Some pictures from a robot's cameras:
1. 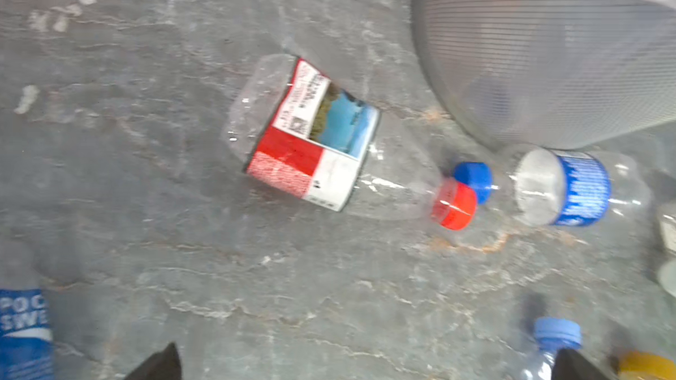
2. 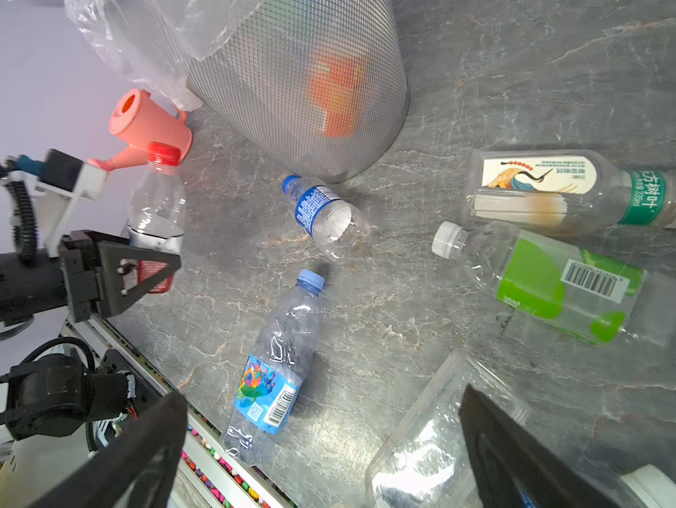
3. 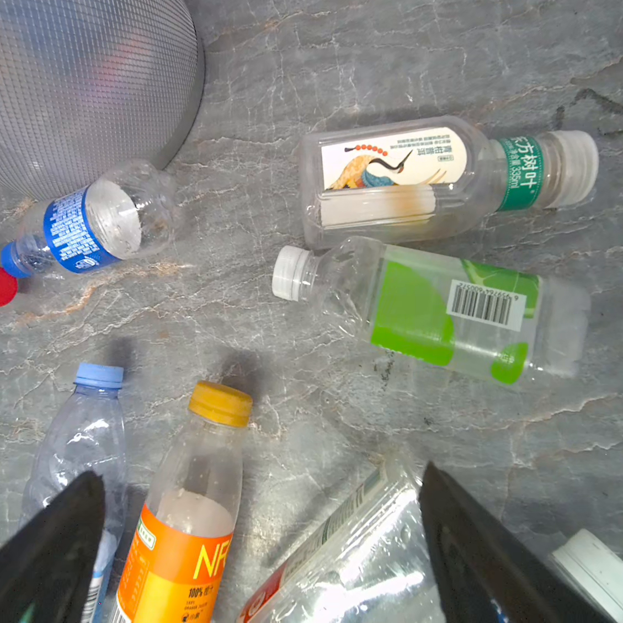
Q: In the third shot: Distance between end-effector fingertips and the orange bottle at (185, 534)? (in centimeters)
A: 14.5 cm
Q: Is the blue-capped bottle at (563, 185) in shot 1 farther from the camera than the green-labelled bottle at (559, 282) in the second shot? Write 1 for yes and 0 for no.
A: 1
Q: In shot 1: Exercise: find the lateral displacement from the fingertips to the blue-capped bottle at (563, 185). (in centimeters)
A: right 15.9 cm
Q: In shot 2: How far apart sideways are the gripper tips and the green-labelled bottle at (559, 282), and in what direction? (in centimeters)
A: right 17.5 cm
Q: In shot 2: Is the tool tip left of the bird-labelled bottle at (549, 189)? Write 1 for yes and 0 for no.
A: 1
